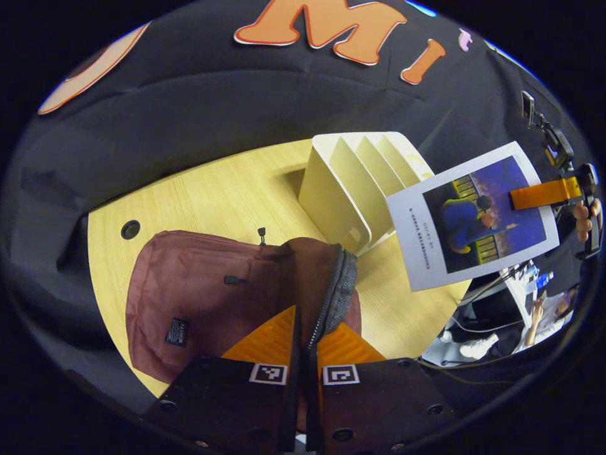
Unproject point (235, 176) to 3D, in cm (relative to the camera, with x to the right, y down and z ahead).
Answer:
(-17.6, -15.2, 49.4)

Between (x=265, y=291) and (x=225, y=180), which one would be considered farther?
(x=225, y=180)

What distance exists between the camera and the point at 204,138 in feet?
1.233

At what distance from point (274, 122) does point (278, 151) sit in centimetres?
13.9

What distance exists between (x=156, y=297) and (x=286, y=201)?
0.371 m

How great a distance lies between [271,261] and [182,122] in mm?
353

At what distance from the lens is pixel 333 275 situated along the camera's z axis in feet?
0.423

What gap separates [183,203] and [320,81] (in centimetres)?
46.3

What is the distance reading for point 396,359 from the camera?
62mm

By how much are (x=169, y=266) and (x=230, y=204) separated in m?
0.227

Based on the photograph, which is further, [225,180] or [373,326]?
[225,180]

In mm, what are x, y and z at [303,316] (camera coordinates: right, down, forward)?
(1, 66, 121)

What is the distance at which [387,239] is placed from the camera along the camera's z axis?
504 millimetres

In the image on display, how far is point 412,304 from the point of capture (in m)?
0.409

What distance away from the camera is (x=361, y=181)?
39.0 cm

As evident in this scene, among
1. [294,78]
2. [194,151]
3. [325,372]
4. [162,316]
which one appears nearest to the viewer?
[325,372]

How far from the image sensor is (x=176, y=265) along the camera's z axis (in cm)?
27.1

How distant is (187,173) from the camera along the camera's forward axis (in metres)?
0.459

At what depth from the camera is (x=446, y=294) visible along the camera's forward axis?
17.71 inches

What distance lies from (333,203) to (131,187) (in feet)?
1.589

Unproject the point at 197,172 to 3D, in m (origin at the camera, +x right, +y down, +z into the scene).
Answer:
(-0.280, -0.166, 0.467)

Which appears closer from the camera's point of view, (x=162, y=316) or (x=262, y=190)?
(x=162, y=316)

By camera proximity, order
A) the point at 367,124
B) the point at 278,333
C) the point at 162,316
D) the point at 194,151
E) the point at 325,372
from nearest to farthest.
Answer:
the point at 325,372 → the point at 278,333 → the point at 162,316 → the point at 194,151 → the point at 367,124
